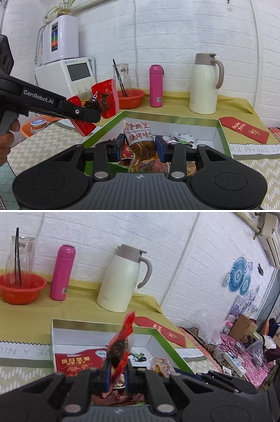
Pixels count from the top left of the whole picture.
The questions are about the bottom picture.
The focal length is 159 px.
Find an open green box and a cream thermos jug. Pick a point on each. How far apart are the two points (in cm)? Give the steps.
Open green box: pixel (166, 346), depth ≈ 39.8 cm
Cream thermos jug: pixel (121, 280), depth ≈ 56.9 cm
Offset across the image ≈ 24.6 cm
Depth offset = 56.9 − 39.8 = 17.1 cm
Straight-line distance = √(offset across the image² + depth offset²) = √(24.6² + 17.1²) = 30.0 cm
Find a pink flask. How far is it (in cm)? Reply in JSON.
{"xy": [63, 273], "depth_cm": 50.1}
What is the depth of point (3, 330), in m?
0.308
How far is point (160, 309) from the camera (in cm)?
84.4
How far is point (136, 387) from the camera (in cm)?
9.9
